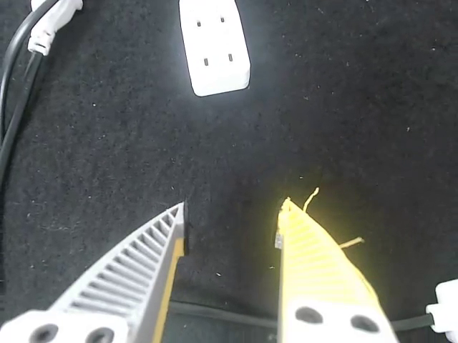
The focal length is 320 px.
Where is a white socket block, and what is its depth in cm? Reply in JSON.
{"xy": [213, 37], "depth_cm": 15.7}
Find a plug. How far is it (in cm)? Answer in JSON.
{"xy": [61, 13], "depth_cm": 17.1}
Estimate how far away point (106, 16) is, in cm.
18.5
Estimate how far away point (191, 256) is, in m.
0.16
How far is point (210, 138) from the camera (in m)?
0.17
